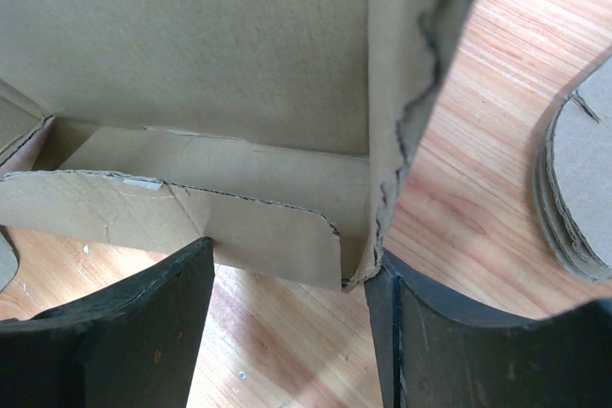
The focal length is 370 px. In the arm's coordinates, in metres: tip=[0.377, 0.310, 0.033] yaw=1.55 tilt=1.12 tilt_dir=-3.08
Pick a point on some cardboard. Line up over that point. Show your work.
Cardboard: pixel (239, 110)
Spot straight below the gripper: (287, 245)
Offset right in the picture ≈ -0.017 m
Offset up in the picture ≈ 0.054 m
Picture right, in the arm's axes = (cos(yaw), sin(yaw)) = (cos(1.55), sin(1.55)) = (0.021, 1.000)
Picture up, in the arm's axes = (-sin(yaw), cos(yaw)) = (-1.000, 0.021)
Move = offset right * picture right + offset up * picture up = -0.017 * (0.021, 1.000) + 0.054 * (-1.000, 0.021) = (-0.054, -0.016) m
New position = tip + move = (0.377, 0.310) + (-0.054, -0.016) = (0.323, 0.294) m
Distance to move = sqrt((-0.054)^2 + (-0.016)^2) = 0.056 m
Lined up already (within 0.02 m)? 0.056 >= 0.02, so no
